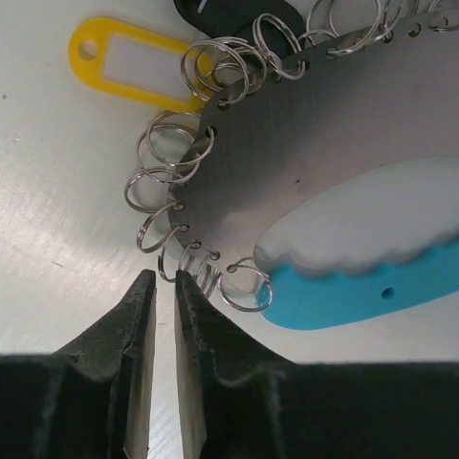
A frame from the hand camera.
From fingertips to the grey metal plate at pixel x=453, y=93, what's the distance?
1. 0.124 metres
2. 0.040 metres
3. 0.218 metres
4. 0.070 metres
1.
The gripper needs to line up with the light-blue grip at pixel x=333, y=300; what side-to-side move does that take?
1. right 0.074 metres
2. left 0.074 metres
1.
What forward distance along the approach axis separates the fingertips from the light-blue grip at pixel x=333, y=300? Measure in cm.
0.8 centimetres.
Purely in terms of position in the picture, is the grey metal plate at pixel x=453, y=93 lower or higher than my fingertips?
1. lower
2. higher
2.
